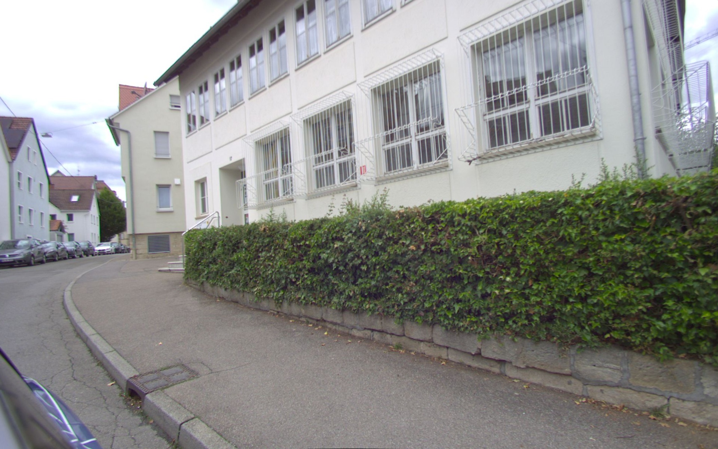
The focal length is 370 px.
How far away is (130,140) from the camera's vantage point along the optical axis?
2001cm

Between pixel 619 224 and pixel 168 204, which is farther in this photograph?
pixel 168 204

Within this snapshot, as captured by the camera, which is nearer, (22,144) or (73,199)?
(22,144)

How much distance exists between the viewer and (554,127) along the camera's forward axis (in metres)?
5.08

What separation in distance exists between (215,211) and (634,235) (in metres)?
12.9

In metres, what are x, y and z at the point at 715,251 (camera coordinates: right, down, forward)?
(2.25, 0.17, 2.32)

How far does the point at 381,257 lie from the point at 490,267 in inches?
53.2

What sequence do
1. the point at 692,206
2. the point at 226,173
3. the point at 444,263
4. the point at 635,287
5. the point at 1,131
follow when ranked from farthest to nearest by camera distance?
1. the point at 1,131
2. the point at 226,173
3. the point at 444,263
4. the point at 635,287
5. the point at 692,206

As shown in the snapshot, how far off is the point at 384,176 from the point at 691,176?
6056 mm

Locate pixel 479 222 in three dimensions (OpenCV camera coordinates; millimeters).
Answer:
(1132, -7, 3348)

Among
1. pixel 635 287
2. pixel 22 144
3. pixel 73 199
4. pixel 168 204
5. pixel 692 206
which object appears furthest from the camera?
pixel 73 199

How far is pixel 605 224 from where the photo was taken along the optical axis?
2.66 m

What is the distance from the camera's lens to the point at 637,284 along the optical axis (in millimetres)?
2624

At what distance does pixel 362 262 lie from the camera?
14.1ft

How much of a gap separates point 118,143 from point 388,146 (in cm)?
2181

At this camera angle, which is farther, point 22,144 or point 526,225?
point 22,144

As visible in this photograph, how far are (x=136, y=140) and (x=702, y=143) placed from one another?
74.4 feet

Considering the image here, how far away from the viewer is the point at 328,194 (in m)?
9.13

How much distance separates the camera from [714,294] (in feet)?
7.54

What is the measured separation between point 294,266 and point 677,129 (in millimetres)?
5581

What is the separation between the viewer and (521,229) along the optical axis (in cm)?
311

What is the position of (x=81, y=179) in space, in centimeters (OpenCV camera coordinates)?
(-4223, -665, 5793)

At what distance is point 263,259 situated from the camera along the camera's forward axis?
570cm
